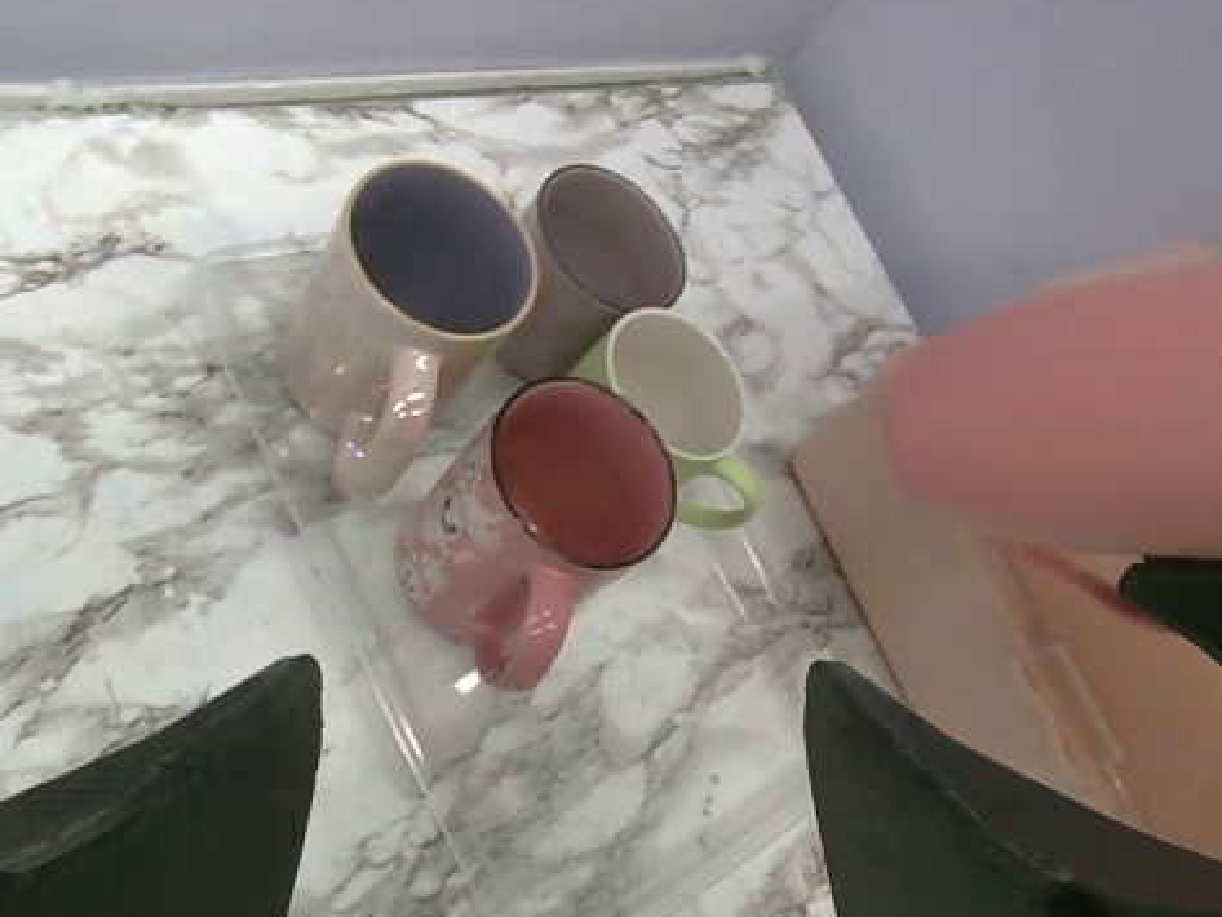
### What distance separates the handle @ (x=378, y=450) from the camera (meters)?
The camera is 0.41 m from the handle @ (x=378, y=450).

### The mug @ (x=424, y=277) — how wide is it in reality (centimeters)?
8 cm wide.

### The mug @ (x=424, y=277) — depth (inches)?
Roughly 18 in from the viewpoint.

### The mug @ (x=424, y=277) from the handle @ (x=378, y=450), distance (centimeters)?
roughly 9 cm

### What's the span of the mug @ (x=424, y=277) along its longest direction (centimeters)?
About 14 cm, I think.

